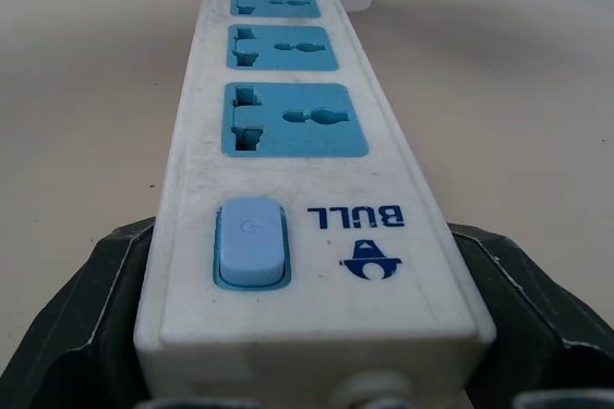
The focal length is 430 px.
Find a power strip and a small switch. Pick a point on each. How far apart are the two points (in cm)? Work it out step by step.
Power strip: pixel (310, 288), depth ≈ 6.6 cm
Small switch: pixel (251, 238), depth ≈ 6.8 cm
Gap across the image ≈ 1.2 cm
Depth gap = 6.8 - 6.6 = 0.2 cm
Total distance = sqrt(gap across the image^2 + depth gap^2) = sqrt(1.2^2 + 0.2^2) = 1.2 cm
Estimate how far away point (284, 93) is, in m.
0.11
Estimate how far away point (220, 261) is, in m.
0.07
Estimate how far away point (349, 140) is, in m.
0.09
